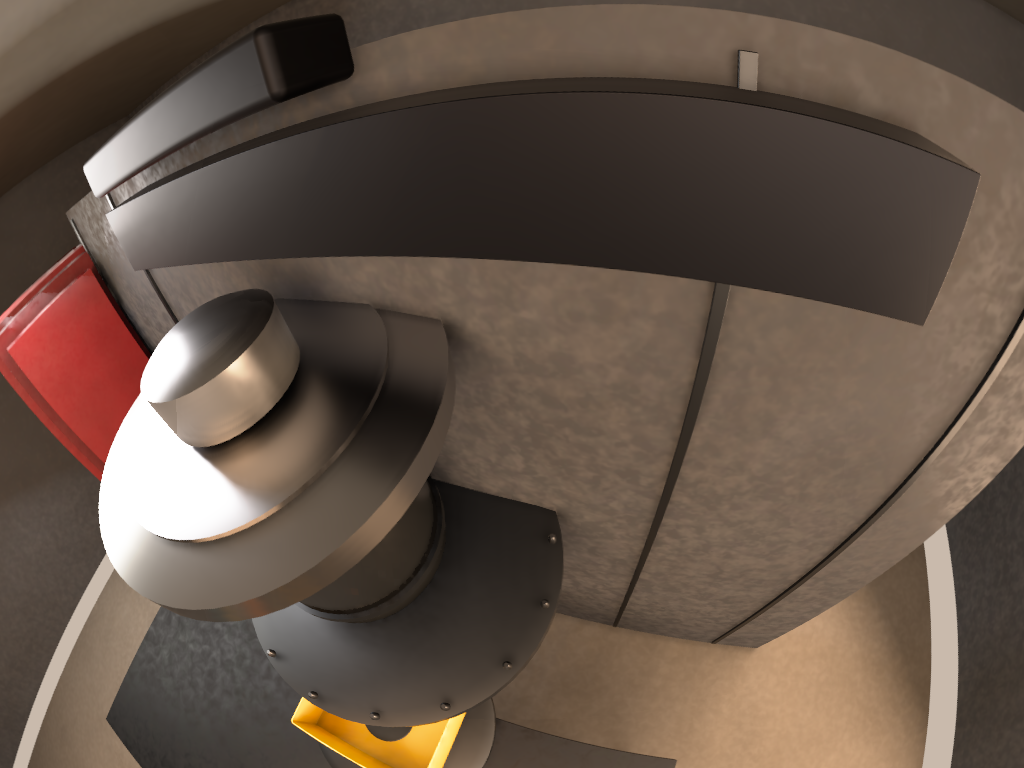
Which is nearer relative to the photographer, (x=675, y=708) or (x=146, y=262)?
(x=146, y=262)

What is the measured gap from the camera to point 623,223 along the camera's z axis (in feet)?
1.37

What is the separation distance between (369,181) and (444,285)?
31.6 centimetres

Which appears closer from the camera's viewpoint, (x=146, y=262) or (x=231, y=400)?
(x=231, y=400)

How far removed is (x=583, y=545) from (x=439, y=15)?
2.35 metres

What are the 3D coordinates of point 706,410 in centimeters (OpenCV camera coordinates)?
(38.1, 5.2, 77.8)

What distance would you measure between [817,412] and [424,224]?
2.494 feet

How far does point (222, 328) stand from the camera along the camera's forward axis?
62.5cm

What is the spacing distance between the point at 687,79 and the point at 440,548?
116.9 cm

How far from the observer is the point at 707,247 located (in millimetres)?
401

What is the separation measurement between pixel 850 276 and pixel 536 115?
1.216ft

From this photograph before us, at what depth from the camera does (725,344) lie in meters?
0.66

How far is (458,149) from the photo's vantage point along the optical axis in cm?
41.4

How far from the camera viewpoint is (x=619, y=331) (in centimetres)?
72.1

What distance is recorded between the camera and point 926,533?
30.42 inches

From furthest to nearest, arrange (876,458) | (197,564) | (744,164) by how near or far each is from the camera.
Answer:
1. (876,458)
2. (197,564)
3. (744,164)

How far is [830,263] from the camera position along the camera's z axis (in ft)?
1.15

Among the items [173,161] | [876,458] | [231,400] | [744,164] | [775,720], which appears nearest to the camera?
[744,164]

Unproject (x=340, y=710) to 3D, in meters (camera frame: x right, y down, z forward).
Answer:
(-0.478, 0.910, 0.881)

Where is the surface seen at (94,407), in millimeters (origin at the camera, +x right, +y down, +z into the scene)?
(-1963, 110, 1325)

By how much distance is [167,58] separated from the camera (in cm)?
138.3

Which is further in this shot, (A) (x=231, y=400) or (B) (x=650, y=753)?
(B) (x=650, y=753)

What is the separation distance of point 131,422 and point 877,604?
148.47 inches
